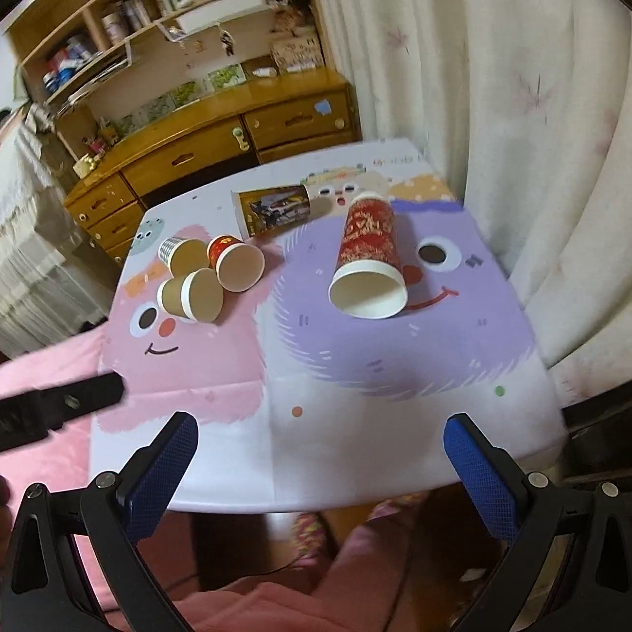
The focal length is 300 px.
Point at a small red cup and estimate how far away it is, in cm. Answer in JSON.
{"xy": [236, 263], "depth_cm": 42.6}
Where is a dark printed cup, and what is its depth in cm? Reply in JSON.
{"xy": [274, 212], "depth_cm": 46.3}
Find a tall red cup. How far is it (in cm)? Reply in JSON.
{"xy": [369, 258], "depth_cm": 33.6}
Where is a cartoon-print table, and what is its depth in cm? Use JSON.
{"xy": [333, 438], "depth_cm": 33.7}
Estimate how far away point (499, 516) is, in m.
0.066
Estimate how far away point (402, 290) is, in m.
0.358
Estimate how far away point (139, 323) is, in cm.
48.6
